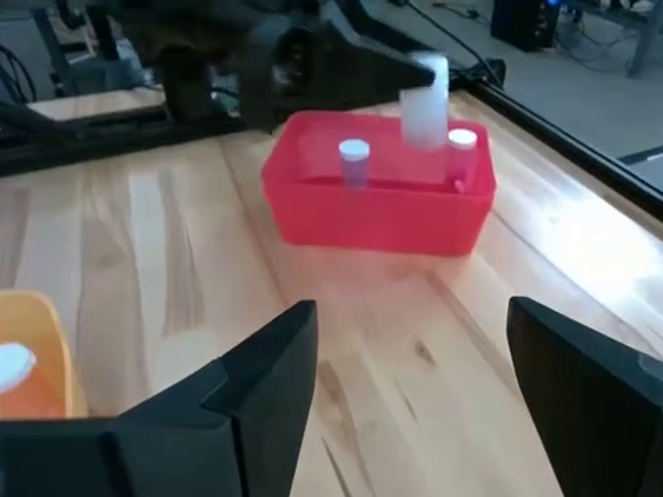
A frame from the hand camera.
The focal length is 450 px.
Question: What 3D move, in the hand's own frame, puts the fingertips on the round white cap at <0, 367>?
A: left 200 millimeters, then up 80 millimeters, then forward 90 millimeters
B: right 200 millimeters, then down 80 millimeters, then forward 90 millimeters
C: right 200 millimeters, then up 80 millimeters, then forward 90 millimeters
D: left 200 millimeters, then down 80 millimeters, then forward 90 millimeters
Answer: D

